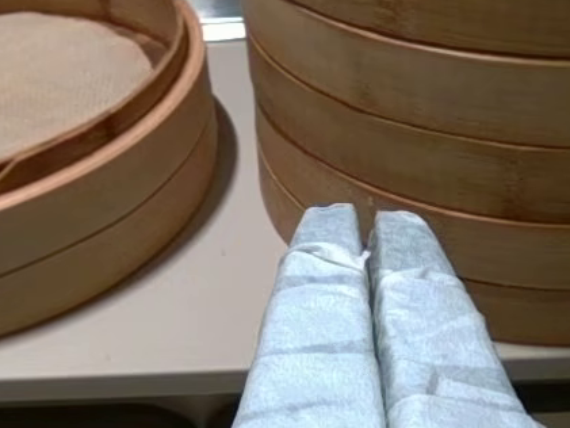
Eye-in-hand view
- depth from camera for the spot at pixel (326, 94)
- 332 mm
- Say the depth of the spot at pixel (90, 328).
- 378 mm
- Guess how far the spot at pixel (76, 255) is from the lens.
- 372 mm
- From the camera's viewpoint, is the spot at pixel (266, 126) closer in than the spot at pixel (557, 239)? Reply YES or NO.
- NO
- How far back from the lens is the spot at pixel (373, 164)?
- 336 mm
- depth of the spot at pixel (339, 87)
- 325 mm
